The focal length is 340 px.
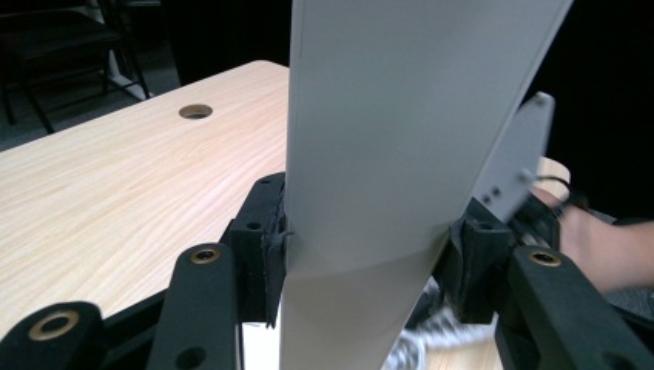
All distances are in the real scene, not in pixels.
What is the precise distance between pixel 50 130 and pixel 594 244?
1.560 metres

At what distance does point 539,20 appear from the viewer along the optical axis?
0.054 metres

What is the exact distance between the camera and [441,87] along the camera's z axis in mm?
62

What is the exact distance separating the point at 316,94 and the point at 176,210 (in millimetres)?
328

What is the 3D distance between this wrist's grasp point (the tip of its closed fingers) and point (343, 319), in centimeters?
3.9

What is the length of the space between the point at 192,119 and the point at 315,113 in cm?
47.8

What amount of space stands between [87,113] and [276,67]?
1.372m

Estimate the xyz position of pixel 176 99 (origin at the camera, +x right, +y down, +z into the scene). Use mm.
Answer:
(-242, -138, 535)

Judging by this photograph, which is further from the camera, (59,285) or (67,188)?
(67,188)

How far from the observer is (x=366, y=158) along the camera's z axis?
7.2 centimetres

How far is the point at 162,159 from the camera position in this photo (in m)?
0.414

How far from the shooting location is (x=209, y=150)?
43.6 centimetres

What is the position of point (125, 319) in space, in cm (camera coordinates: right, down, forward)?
(-4.0, 2.6, 6.5)

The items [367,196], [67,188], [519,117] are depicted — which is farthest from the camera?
[67,188]

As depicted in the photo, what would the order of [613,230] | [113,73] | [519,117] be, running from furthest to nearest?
[113,73], [613,230], [519,117]

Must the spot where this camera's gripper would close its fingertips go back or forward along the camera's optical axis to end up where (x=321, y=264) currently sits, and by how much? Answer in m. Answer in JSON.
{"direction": "back", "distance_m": 0.021}

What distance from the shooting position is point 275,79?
2.069 ft

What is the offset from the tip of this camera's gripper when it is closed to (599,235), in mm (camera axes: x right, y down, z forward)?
(192, 30, 133)

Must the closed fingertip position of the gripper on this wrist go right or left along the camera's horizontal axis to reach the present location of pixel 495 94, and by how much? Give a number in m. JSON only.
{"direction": "right", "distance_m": 0.022}

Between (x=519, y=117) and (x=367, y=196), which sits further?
(x=519, y=117)

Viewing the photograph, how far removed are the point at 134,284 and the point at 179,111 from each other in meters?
0.305

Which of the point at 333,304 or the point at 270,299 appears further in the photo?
the point at 333,304

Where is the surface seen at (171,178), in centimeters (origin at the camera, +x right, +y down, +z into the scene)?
(-18.1, -0.8, 38.9)

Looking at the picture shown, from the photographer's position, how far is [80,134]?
437 millimetres

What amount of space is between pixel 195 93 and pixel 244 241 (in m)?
0.548

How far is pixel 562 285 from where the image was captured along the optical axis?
62mm

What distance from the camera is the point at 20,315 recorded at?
0.252m
